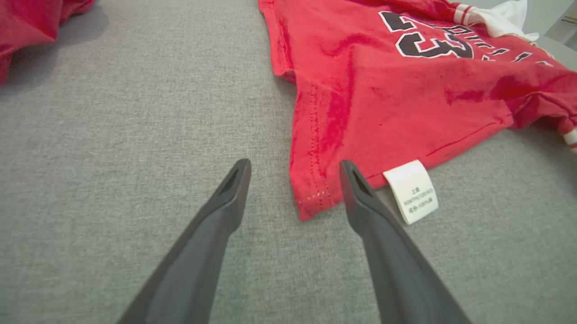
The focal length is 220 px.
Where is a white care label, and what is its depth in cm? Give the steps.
Pixel: (413, 191)
Edge pixels: (401, 165), (424, 216)
Size in pixels = √((424 − 401)² + (216 − 165)²) = 56 px
Actual size ≈ 3.2 cm
Distance = focal length × actual size ÷ size in pixels = 220 × 3.2 ÷ 56 = 12.6 cm
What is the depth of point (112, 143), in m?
0.13
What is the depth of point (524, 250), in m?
0.13
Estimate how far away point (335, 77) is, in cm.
17.9
